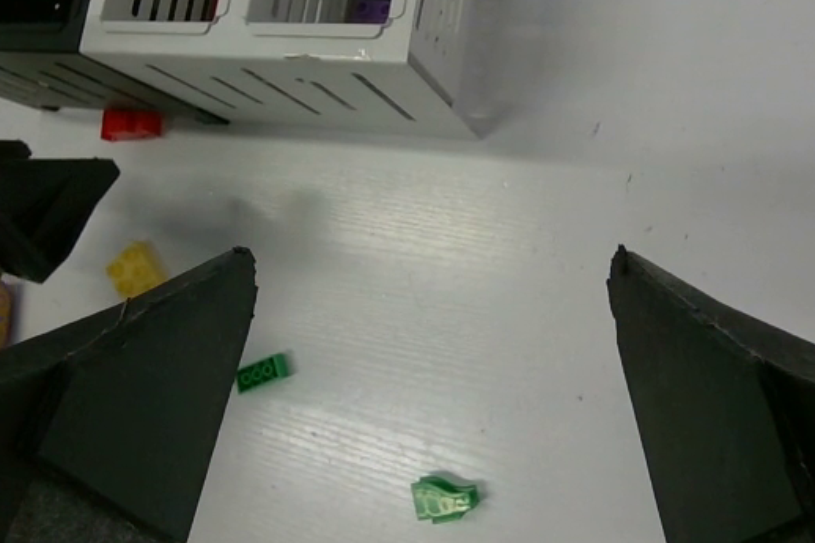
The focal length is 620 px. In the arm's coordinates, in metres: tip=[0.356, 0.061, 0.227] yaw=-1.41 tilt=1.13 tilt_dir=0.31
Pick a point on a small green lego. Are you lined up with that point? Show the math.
Small green lego: at (441, 501)
Spot straight below the gripper: (561, 305)
Error right in the picture ≈ -0.067 m
Error up in the picture ≈ -0.106 m
Picture right, in the arm's axes = (cos(yaw), sin(yaw)) = (cos(-1.41), sin(-1.41)) = (0.160, -0.987)
Picture up, in the arm's axes = (-sin(yaw), cos(yaw)) = (0.987, 0.160)
Move = error right × picture right + error up × picture up = -0.067 × (0.160, -0.987) + (-0.106) × (0.987, 0.160) = (-0.115, 0.049) m
Target = tip + move = (0.356, 0.061) + (-0.115, 0.049) = (0.241, 0.110) m
Distance to move = √((-0.115)² + 0.049²) = 0.125 m
Lined up (within 0.02 m)? 0.125 ≥ 0.02, so no
